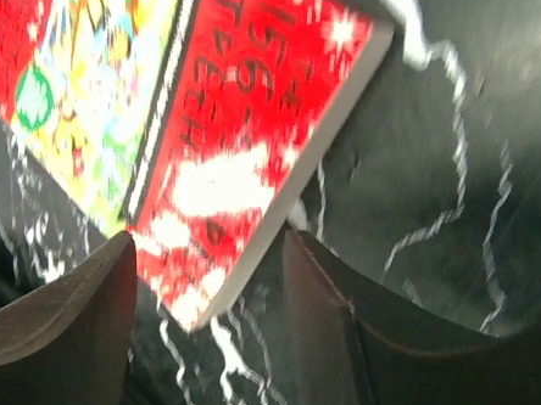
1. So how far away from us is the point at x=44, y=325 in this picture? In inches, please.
around 3.1 inches
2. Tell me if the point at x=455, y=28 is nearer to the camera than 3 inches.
no
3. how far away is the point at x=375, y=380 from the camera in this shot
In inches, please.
around 2.7 inches
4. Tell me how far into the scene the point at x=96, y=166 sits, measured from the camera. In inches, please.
around 9.0 inches
